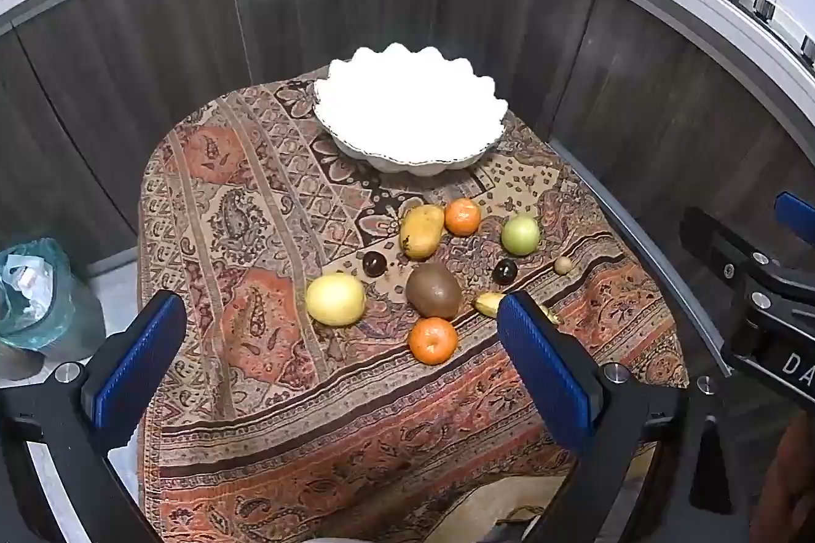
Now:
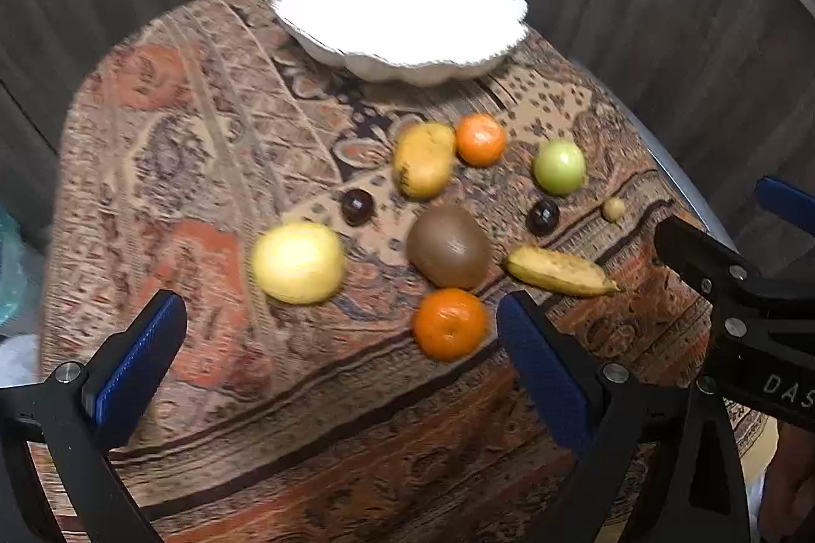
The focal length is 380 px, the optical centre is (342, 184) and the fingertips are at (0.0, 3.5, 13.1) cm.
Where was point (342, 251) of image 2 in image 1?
[363, 292]
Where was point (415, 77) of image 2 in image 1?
[418, 171]
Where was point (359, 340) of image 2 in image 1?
[373, 351]
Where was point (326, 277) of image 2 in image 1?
[353, 308]
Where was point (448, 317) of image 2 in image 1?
[431, 335]
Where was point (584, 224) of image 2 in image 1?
[538, 276]
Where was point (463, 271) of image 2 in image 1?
[443, 307]
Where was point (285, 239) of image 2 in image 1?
[325, 283]
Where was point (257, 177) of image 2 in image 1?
[304, 240]
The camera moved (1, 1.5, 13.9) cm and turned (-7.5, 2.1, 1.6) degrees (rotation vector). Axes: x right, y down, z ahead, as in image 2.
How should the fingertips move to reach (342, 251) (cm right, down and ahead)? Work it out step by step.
Same point in image 1: (363, 292)
Lens distortion: too large to triangulate
Depth ≈ 24.2 cm
Right of the camera = (x - centre x) × depth / focal length = (342 - 342) × 24.2 / 380 = 0.0 cm
Down from the camera = (y - centre y) × depth / focal length = (251 - 184) × 24.2 / 380 = 4.3 cm
From the fingertips = (right, down, depth) - fingertips = (0.0, 4.3, 24.2) - (0.0, 3.5, 13.1) = (0.0, 0.8, 11.1) cm
Between the fingers? no
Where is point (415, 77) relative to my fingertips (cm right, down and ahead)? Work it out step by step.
Same point in image 1: (418, 171)
Lens distortion: too large to triangulate
Depth ≈ 32.2 cm
Right of the camera ≈ 6.5 cm
Down from the camera ≈ -9.5 cm
From the fingertips = (right, down, depth) - fingertips = (6.5, -9.5, 32.2) - (0.0, 3.5, 13.1) = (6.5, -13.0, 19.1) cm
Between the fingers? no
